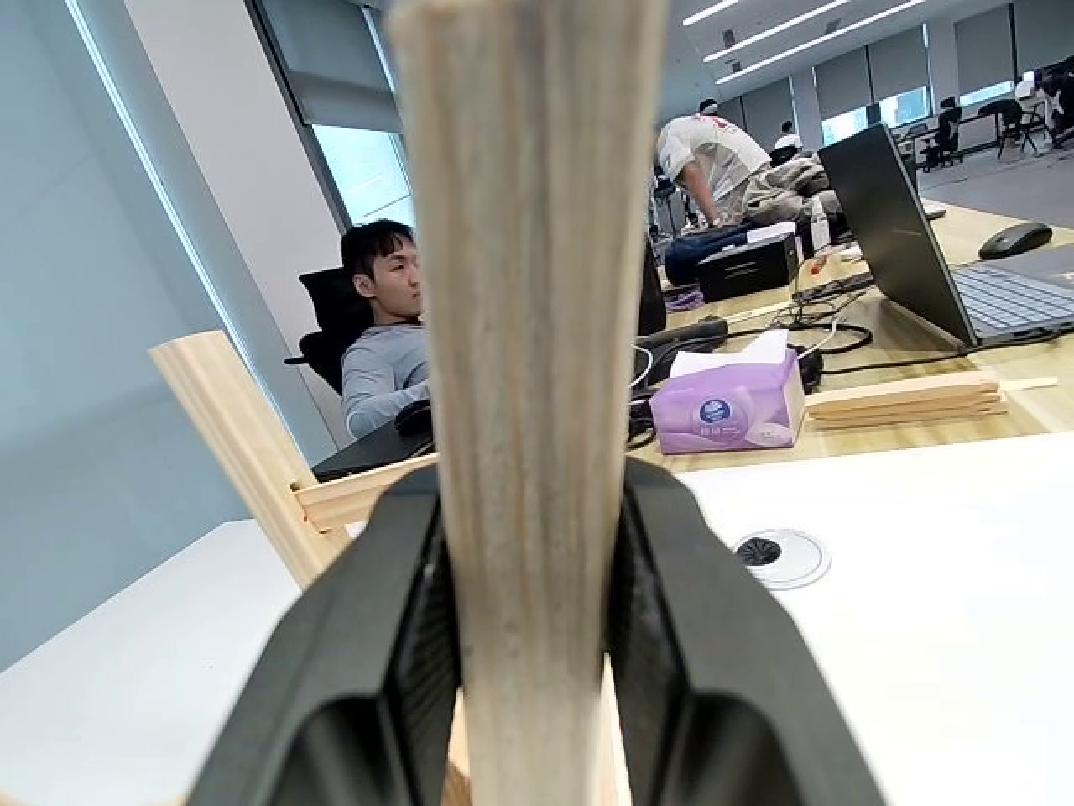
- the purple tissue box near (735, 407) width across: 76 millimeters.
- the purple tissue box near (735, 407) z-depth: 450 millimeters.
